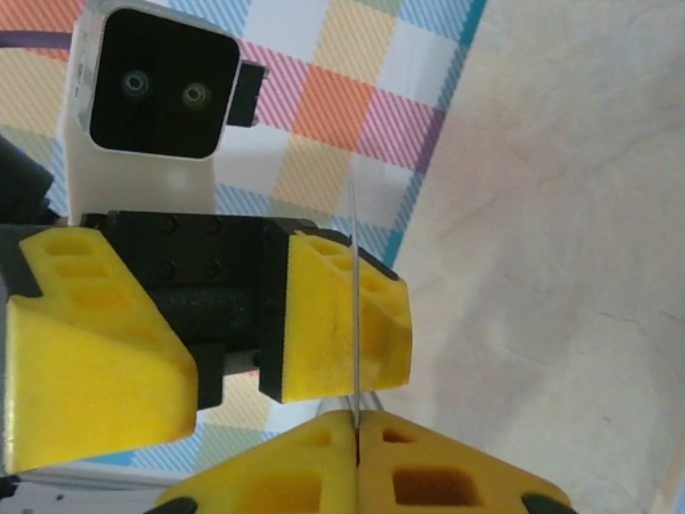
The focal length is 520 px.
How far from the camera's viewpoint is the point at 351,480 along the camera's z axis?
0.068 meters

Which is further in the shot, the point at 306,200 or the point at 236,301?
the point at 306,200

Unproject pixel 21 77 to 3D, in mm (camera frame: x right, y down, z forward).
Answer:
(-351, -196, 566)

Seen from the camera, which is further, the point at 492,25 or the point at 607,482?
the point at 492,25

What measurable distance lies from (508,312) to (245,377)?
0.456 meters

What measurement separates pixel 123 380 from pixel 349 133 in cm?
61.4

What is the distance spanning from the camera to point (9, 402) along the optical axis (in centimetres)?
9.8

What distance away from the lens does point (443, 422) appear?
0.471m

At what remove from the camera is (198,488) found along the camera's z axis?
0.067 m

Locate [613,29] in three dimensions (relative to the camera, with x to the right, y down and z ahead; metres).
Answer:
(0.199, -0.166, 0.374)

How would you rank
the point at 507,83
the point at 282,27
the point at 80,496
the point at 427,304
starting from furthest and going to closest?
the point at 282,27 → the point at 427,304 → the point at 507,83 → the point at 80,496

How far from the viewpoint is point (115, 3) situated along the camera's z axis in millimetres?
147

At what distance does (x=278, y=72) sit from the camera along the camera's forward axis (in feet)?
2.098

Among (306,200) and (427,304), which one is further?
(306,200)

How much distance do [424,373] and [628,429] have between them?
24.9 cm

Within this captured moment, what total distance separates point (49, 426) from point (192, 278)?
8.3 cm

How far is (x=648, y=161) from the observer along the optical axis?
317 millimetres

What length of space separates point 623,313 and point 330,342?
230 millimetres

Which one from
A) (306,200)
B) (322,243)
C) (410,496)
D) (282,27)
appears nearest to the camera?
(410,496)

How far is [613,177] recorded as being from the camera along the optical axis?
34.2 cm

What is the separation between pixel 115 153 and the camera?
166mm

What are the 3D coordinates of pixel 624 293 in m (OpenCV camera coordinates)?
(0.171, 0.022, 0.314)

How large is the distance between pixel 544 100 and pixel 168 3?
43.3 cm
